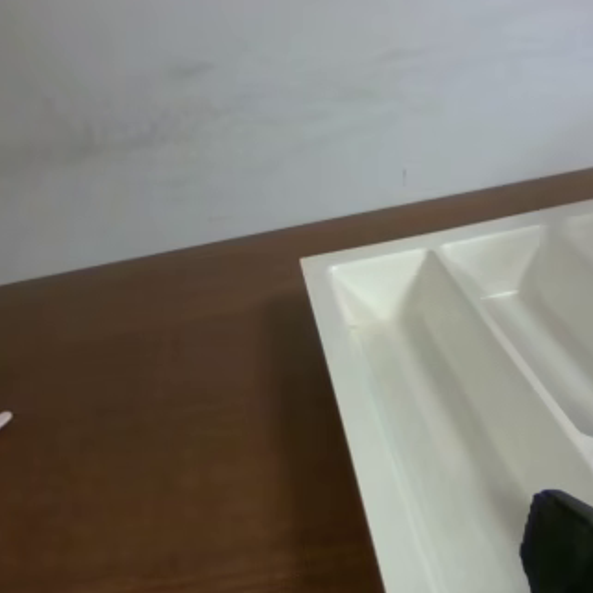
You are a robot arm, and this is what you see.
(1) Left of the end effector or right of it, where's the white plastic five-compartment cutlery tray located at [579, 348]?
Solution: Pretty sure it's right.
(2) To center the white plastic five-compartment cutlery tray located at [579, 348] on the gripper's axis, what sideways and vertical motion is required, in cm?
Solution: The gripper should go 20.3 cm right and 10.7 cm down.
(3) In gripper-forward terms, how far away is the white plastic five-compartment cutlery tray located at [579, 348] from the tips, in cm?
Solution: Approx. 24.8 cm.
